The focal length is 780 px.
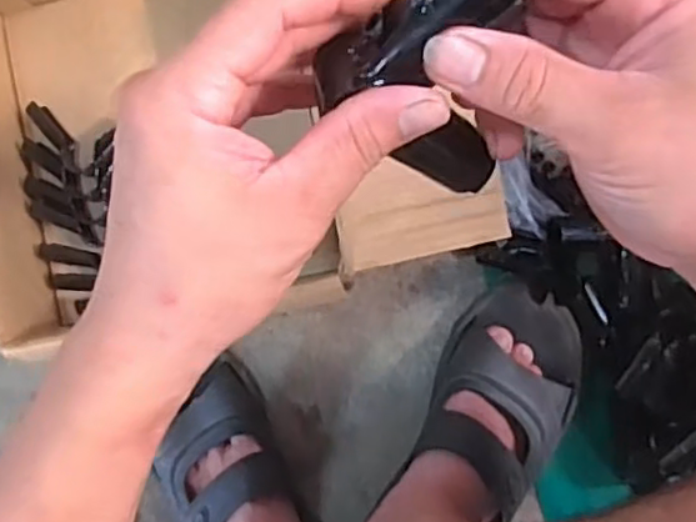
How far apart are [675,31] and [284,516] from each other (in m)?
0.50

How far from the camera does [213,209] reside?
241mm

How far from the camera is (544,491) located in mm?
693

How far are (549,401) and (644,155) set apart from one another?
43.8 centimetres

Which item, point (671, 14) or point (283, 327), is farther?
point (283, 327)

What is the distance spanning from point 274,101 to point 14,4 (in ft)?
1.60

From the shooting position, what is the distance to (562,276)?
0.63 metres

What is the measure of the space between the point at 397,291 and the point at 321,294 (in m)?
0.15

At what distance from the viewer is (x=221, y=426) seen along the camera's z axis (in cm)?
66.8

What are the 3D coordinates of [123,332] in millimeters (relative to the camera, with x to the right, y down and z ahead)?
(-73, 23, 250)

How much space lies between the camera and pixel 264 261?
252 millimetres

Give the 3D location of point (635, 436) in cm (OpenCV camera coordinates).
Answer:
(22.4, 13.7, 66.2)

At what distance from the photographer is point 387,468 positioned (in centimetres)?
70.7

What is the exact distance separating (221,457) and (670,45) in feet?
1.70

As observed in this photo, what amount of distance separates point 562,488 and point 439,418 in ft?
0.41

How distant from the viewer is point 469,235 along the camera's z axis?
598 mm

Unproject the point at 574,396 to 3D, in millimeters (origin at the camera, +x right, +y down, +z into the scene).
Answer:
(181, 109, 673)

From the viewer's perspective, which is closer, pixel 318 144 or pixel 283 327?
pixel 318 144

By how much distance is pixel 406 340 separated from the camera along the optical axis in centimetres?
70.7

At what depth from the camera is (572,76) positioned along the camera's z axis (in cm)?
25.3
